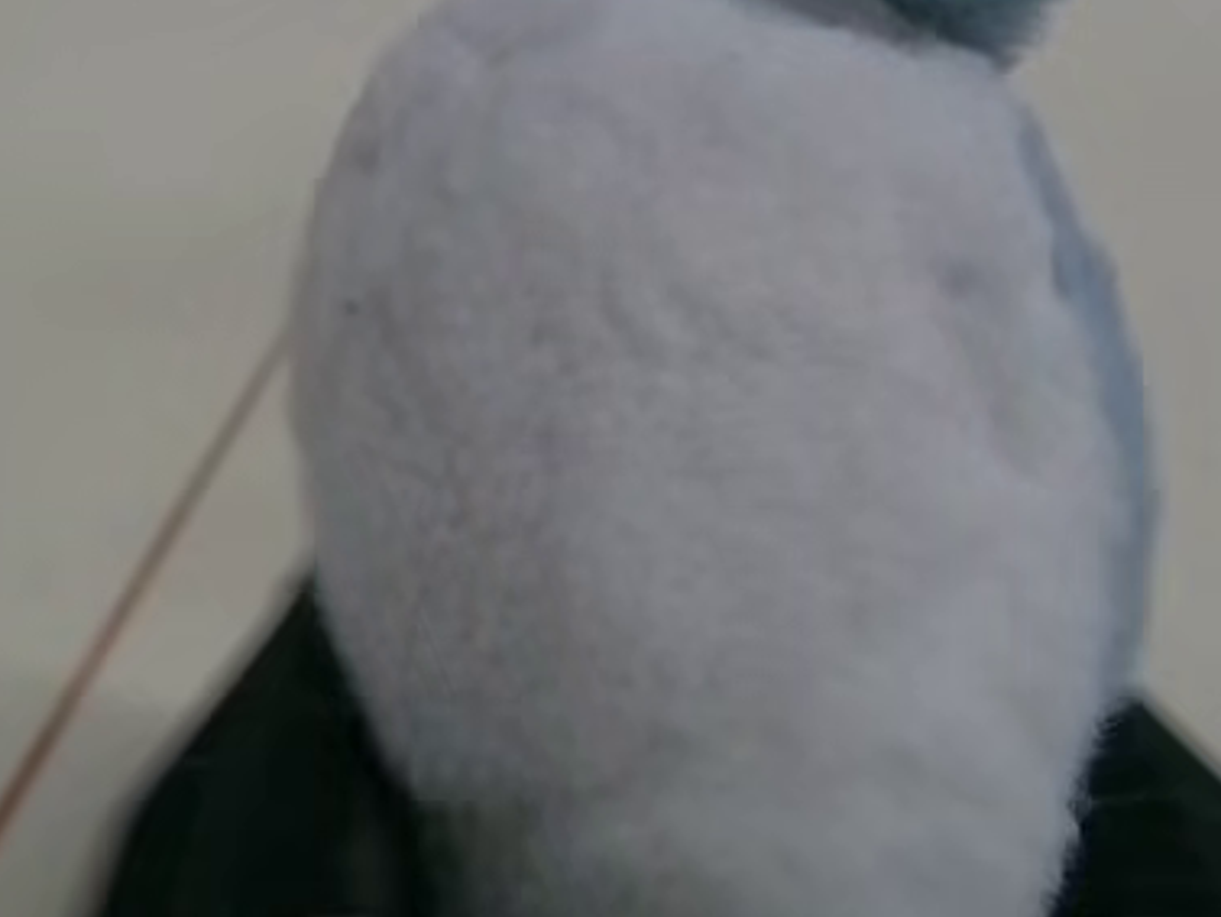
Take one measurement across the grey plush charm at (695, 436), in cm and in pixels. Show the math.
Physical size ≈ 4.6 cm
Edge pixels: (298, 433), (1143, 440)
Size in pixels = √((1143 - 298)² + (440 - 433)²) = 845 px
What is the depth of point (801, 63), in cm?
7.1
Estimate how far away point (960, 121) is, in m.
0.071
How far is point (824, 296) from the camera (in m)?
0.063
